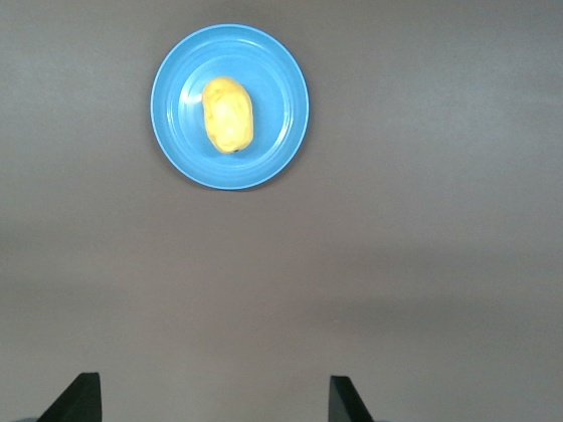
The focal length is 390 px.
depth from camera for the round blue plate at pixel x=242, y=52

48.8 cm.

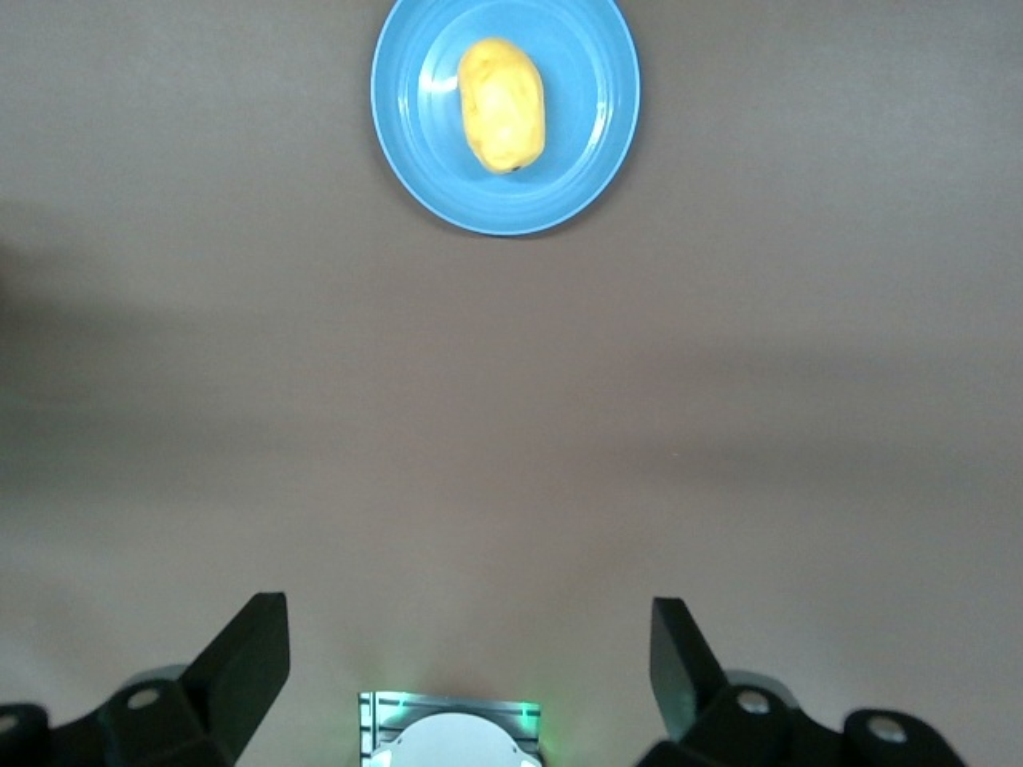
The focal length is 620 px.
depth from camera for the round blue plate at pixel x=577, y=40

45.6 cm.

